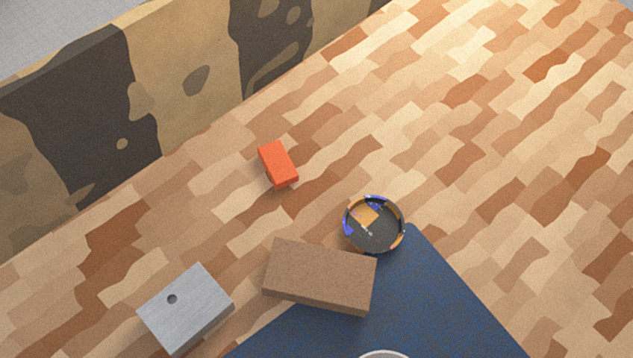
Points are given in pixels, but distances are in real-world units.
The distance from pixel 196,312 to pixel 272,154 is 9.0 inches.
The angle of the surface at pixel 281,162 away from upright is 90 degrees.
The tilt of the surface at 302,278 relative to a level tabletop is 0 degrees.
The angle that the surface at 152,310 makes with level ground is 0 degrees.
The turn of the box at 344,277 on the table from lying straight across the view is 11 degrees.
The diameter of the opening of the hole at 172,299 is 0.5 inches.
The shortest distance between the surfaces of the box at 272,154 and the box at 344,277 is 3.0 inches.
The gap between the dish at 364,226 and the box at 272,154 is 3.0 inches.
